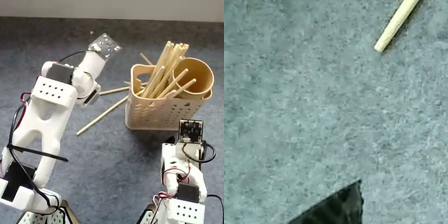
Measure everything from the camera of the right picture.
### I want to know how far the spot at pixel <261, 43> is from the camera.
approximately 9.6 inches

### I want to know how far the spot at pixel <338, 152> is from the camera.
approximately 9.2 inches

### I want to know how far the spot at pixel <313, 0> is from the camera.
approximately 9.2 inches

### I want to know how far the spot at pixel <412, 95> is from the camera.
approximately 8.8 inches

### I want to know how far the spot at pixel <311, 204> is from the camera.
approximately 9.4 inches

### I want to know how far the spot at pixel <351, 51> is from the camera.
approximately 9.1 inches

